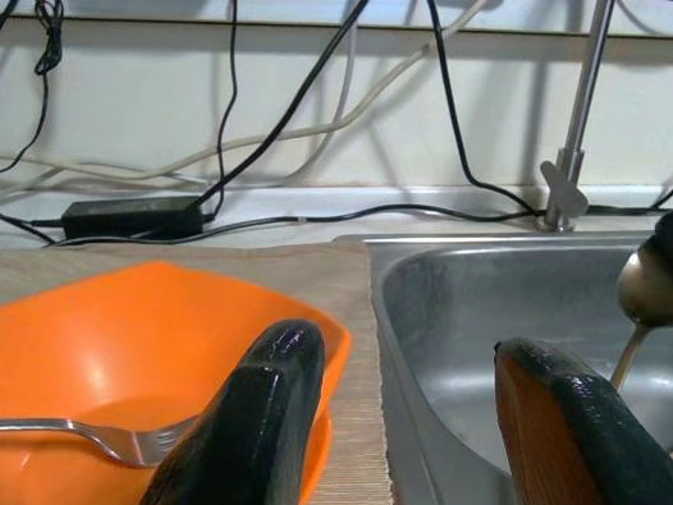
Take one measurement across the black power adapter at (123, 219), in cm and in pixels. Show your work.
Physical span ≈ 13.6 cm
Edges: (61, 223), (202, 216)
Span in pixels = sqrt((202 - 61)^2 + (223 - 216)^2) = 141 px
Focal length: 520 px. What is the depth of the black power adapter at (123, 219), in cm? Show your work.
Depth = focal length * physical span / span in pixels = 520 * 13.6 / 141 = 50.2 cm
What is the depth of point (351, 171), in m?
0.607
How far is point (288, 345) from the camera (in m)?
0.088
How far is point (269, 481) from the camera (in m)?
0.063
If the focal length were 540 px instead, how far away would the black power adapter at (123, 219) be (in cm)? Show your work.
Depth = focal length * physical span / span in pixels = 540 * 13.6 / 141 = 52.1 cm
